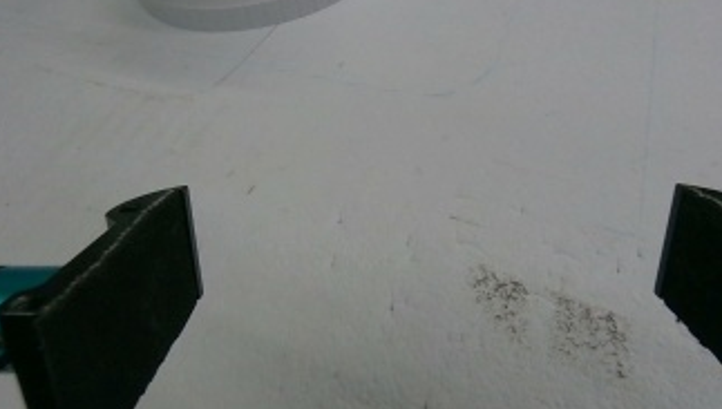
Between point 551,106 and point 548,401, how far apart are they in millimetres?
128

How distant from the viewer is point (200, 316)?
172mm

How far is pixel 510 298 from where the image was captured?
162 millimetres

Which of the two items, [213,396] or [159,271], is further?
[213,396]

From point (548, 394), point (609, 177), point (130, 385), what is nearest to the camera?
point (130, 385)

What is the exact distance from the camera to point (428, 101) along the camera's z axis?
225 millimetres

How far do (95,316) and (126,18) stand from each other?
0.301 metres

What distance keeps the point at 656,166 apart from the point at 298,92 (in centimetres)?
16.2

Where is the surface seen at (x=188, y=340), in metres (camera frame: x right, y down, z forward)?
(-0.058, 0.046, 0.167)

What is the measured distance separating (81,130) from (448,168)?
0.595 ft

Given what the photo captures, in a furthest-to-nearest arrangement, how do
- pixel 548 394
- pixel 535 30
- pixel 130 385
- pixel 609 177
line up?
pixel 535 30
pixel 609 177
pixel 548 394
pixel 130 385

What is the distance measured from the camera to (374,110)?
226 millimetres

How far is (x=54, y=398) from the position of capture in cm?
5.7

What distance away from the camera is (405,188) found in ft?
0.642

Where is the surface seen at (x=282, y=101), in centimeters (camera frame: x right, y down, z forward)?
(-3.8, -5.1, 23.8)

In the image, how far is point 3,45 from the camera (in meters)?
0.306

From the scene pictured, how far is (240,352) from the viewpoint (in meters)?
0.163

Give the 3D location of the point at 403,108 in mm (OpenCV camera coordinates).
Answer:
(20, -45, 224)

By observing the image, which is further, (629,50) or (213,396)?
(629,50)

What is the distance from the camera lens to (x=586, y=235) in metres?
0.172

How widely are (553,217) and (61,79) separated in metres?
0.269

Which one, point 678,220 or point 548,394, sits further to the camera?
point 548,394

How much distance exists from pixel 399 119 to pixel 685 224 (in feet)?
0.483
